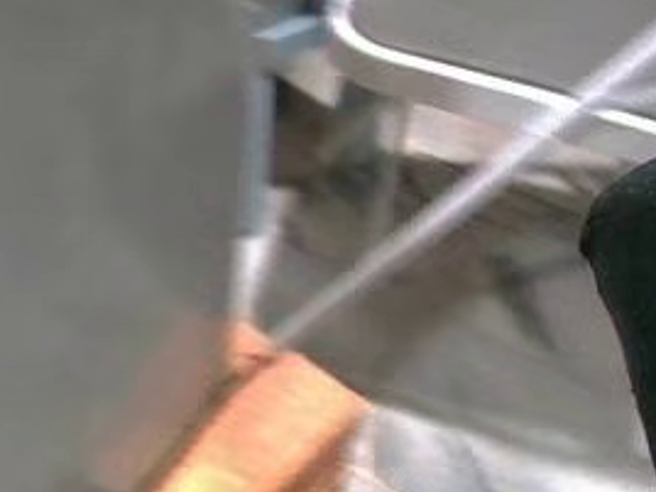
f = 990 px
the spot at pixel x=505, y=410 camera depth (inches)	43.9
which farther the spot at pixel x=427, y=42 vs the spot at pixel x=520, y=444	spot at pixel x=520, y=444
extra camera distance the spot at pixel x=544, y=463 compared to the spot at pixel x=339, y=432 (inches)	9.1
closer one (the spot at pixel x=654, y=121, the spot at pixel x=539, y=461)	spot at pixel x=654, y=121
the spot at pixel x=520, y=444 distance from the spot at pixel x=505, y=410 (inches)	1.7
